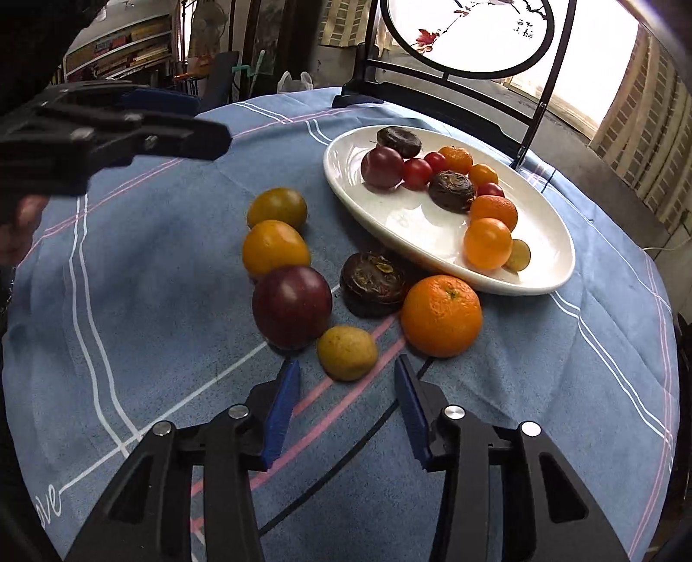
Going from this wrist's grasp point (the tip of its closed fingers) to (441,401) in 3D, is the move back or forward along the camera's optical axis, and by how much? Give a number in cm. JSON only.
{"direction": "back", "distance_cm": 4.4}

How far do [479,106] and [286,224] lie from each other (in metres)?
1.136

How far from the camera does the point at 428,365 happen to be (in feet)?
0.465

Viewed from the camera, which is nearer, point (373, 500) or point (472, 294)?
point (373, 500)

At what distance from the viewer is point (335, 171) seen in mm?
200

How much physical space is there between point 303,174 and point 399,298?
6.54 inches

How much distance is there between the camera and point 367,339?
12.4cm

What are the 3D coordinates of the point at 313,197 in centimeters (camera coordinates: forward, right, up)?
(21.7, -2.9, 8.3)

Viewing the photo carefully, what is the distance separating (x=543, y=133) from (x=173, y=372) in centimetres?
120.7

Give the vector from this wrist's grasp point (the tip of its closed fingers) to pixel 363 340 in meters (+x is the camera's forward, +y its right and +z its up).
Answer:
(-0.007, 0.007, 0.015)

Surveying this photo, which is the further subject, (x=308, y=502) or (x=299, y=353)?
(x=299, y=353)

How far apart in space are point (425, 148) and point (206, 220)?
26.4cm

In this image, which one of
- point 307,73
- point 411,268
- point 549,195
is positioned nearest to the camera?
point 411,268

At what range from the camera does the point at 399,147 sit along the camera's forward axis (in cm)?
21.1

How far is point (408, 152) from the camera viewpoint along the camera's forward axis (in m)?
0.215

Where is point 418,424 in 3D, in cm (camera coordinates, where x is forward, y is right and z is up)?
(7.8, 2.4, -4.3)

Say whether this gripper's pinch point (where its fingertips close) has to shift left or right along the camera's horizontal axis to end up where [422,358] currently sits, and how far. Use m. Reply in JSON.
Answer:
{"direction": "right", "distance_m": 0.041}

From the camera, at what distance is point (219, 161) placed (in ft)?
0.779

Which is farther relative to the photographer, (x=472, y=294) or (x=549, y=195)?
(x=549, y=195)

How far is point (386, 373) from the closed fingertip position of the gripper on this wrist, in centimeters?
2.1

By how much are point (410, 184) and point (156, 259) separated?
225mm

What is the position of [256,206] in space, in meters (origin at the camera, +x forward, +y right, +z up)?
(0.164, -0.060, 0.058)

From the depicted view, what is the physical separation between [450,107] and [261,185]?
0.367 meters

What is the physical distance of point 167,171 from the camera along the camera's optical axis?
0.227 m

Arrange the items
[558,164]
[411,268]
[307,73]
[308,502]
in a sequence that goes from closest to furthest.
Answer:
[308,502] < [411,268] < [558,164] < [307,73]

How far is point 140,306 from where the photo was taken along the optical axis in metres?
0.134

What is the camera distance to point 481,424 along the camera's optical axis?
0.068m
